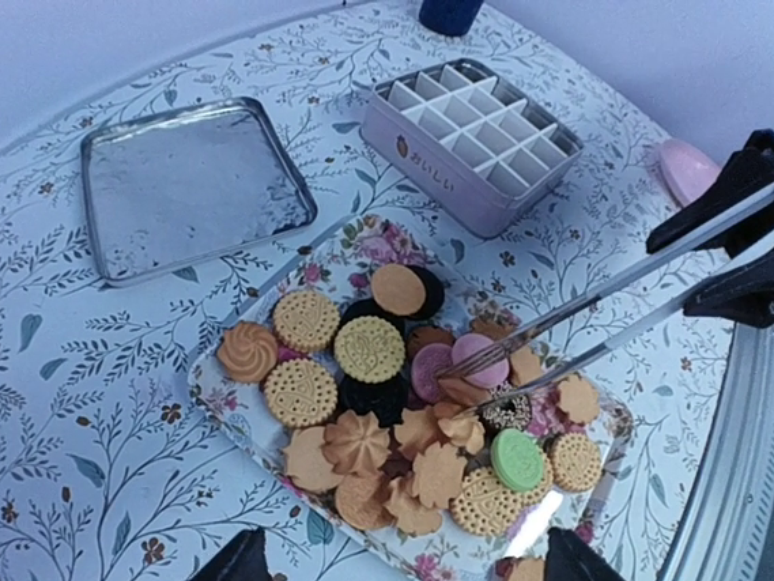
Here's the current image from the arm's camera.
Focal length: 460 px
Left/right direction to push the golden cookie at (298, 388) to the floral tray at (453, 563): right.
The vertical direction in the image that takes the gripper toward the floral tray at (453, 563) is down.
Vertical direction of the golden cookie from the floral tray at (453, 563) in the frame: up
